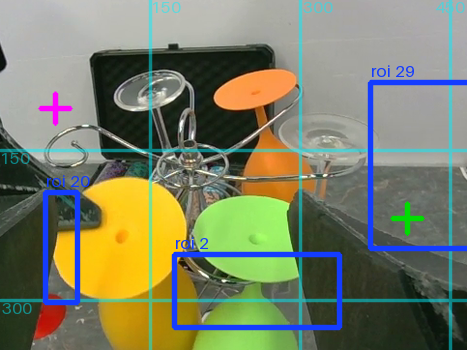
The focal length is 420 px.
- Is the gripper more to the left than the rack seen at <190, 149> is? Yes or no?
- yes
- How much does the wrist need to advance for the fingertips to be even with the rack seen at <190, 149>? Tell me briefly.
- Estimated 11.9 centimetres.
